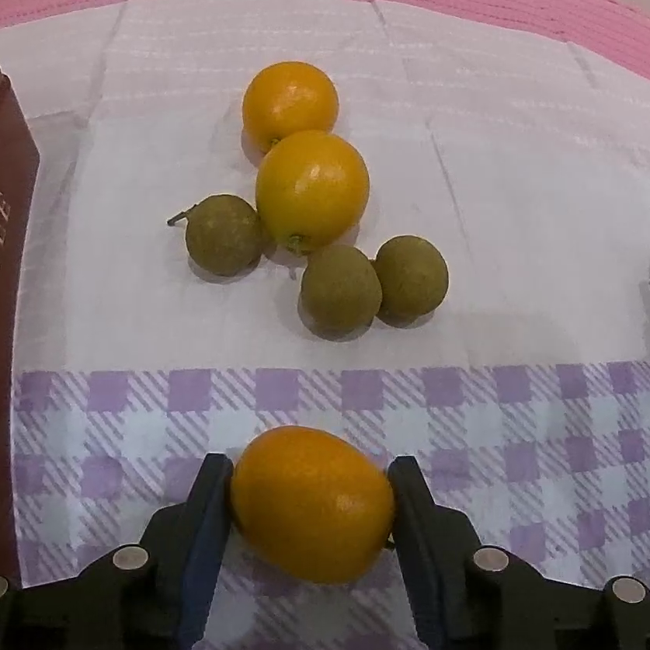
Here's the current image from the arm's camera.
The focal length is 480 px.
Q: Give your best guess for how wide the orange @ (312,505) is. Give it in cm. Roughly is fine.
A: About 4 cm across.
